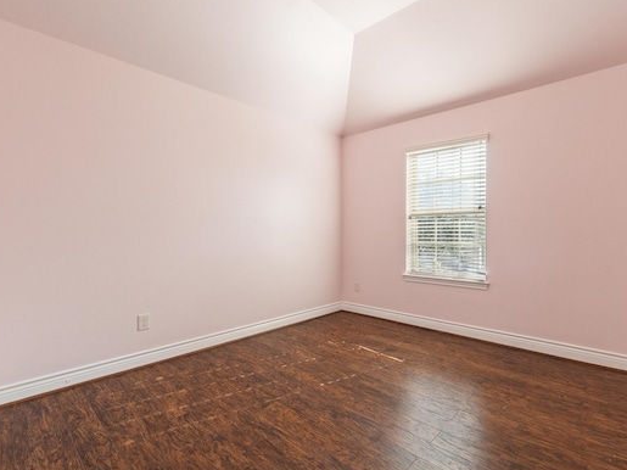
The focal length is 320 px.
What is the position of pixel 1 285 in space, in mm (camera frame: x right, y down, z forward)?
(-1957, 318, 2189)

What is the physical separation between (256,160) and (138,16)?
1494 mm

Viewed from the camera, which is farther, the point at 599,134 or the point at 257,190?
the point at 257,190

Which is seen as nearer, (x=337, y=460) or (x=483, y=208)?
(x=337, y=460)

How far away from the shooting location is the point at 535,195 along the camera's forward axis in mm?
2827

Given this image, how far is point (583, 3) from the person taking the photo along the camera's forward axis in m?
2.13

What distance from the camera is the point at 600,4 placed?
211 centimetres

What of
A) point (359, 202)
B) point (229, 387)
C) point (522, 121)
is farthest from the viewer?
point (359, 202)

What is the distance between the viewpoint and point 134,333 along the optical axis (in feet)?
8.91

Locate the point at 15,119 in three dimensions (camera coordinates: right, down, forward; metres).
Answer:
(-1.91, -0.74, 2.22)

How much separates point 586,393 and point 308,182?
3.24m

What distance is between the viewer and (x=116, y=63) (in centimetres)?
260

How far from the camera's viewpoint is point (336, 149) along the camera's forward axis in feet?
14.6

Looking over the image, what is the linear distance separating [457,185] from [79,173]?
336cm

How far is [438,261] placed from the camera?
3549mm

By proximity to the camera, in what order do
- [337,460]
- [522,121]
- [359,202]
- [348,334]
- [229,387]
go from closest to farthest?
1. [337,460]
2. [229,387]
3. [522,121]
4. [348,334]
5. [359,202]

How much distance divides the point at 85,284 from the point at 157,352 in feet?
2.61

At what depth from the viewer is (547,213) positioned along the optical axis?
9.04ft

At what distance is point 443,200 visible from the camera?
3503mm

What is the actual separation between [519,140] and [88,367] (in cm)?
404

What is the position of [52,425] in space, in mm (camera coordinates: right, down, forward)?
(-1457, 1072, 1936)

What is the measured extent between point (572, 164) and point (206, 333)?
11.8 ft

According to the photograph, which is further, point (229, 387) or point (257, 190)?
point (257, 190)
